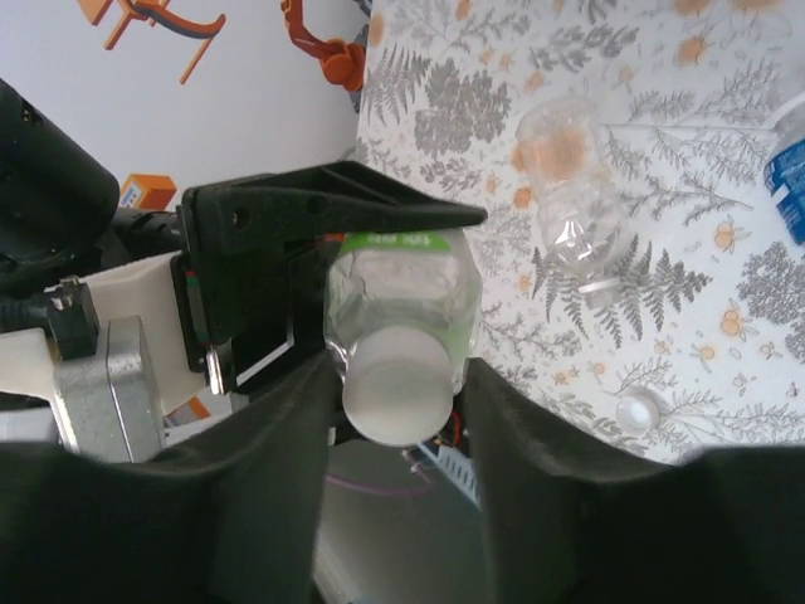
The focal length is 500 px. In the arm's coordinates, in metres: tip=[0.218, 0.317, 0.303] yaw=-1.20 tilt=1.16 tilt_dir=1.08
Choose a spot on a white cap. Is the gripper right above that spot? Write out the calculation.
White cap: at (398, 383)
Going straight down, the gripper lands at: (399, 363)
Gap right in the picture ≈ 0.011 m
Gap up in the picture ≈ -0.002 m
Picture right, in the arm's axes = (cos(yaw), sin(yaw)) = (cos(-1.20), sin(-1.20)) = (0.362, -0.932)
Picture up, in the arm's axes = (-sin(yaw), cos(yaw)) = (0.932, 0.362)
Move = gap right × picture right + gap up × picture up = 0.011 × (0.362, -0.932) + (-0.002) × (0.932, 0.362) = (0.002, -0.011) m
New position = tip + move = (0.218, 0.317) + (0.002, -0.011) = (0.220, 0.306) m
Length of the move = √(0.002² + (-0.011)²) = 0.011 m
Lined up (within 0.02 m)? 0.011 < 0.02, so yes
